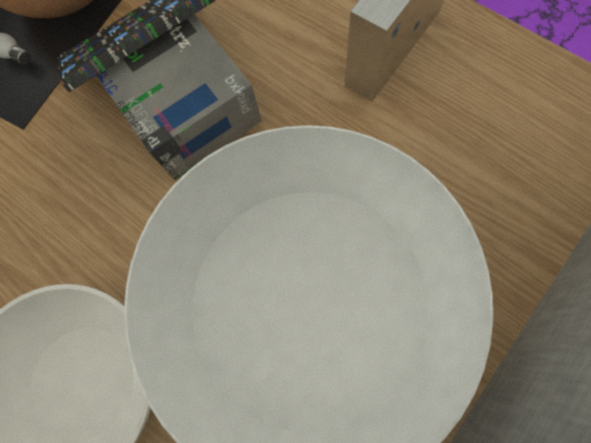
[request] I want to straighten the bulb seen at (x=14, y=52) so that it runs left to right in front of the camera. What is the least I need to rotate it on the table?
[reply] 32 deg.
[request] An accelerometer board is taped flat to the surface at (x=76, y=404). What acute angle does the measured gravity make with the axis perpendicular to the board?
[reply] 0 deg.
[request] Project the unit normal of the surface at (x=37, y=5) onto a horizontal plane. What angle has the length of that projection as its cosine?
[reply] 6 deg.
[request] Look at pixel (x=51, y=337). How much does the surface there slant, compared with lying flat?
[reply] 36 deg.
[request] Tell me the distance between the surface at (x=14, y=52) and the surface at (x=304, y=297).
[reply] 37.0 cm.
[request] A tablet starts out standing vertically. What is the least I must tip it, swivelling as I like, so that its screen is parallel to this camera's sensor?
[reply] 74 deg.
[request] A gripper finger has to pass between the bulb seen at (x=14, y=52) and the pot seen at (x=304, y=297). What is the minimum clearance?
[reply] 25.8 cm.
